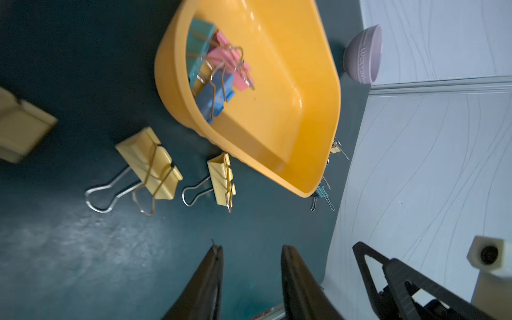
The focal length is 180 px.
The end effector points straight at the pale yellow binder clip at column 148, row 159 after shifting 3.0 inches to the left and 1.0 inches up.
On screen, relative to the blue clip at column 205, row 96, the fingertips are lower.
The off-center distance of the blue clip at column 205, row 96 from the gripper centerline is 1.6 inches to the left.
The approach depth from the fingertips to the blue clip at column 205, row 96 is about 3.9 inches.
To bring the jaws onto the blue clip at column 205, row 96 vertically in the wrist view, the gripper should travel 2.4 inches up.
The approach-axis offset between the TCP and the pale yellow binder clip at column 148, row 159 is 2.1 inches.
